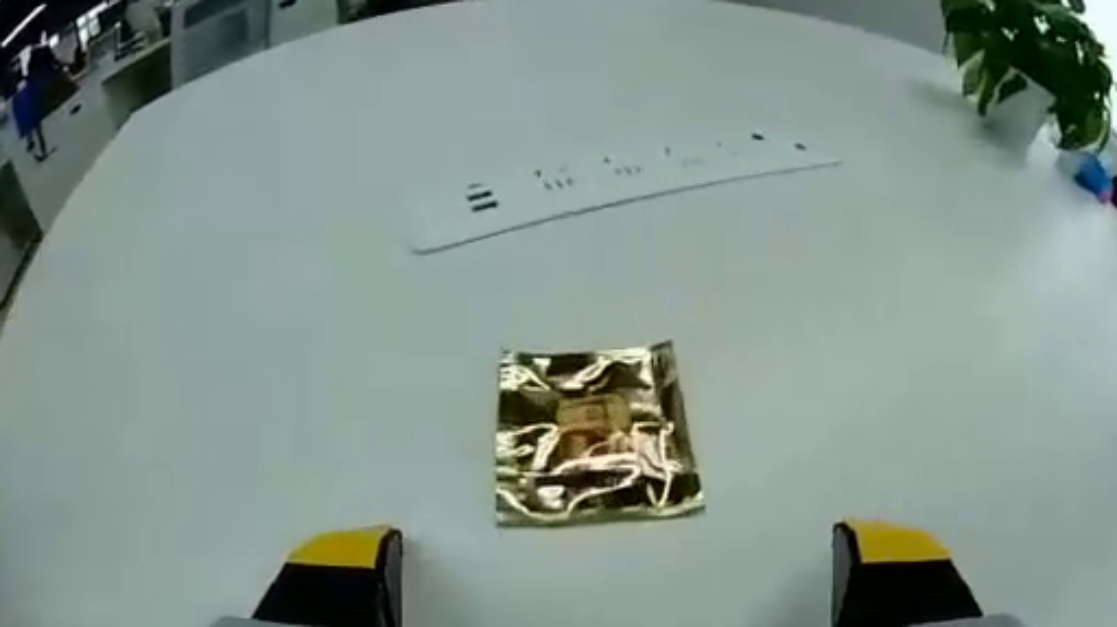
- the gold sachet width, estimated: 6.2 cm
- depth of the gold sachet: 15.0 cm
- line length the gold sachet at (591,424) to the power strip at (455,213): 13.1 cm
